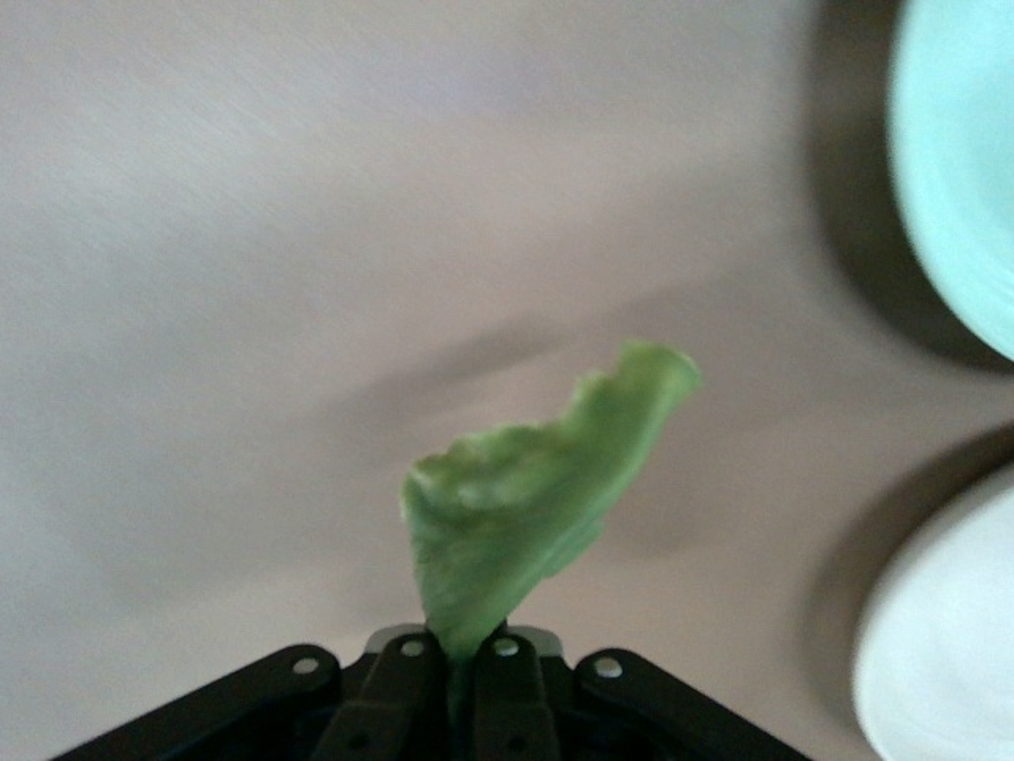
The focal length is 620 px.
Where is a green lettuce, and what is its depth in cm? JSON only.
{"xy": [533, 501], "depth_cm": 12.0}
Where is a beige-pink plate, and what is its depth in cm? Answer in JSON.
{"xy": [951, 649], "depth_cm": 25.3}
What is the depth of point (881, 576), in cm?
24.3
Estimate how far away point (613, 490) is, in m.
0.124
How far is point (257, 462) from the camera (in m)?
0.224
